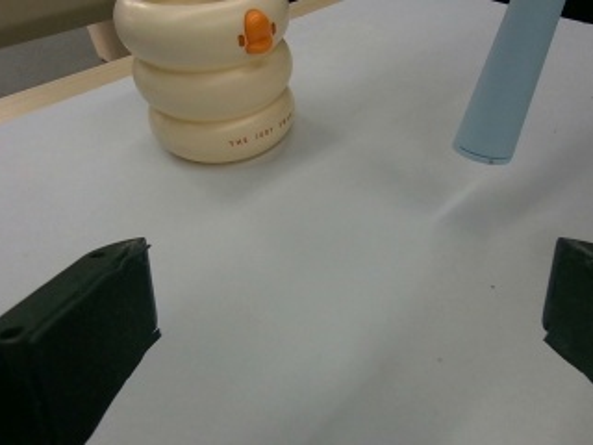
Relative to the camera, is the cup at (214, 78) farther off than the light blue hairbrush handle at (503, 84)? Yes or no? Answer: Yes
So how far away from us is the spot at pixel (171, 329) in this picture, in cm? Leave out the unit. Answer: 19.6
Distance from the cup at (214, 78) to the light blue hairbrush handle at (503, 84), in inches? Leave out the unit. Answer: 6.1
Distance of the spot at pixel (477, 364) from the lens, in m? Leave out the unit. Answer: 0.175
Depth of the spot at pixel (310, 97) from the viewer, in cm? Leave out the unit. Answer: 34.2
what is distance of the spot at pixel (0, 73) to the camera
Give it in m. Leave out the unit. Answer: 1.851
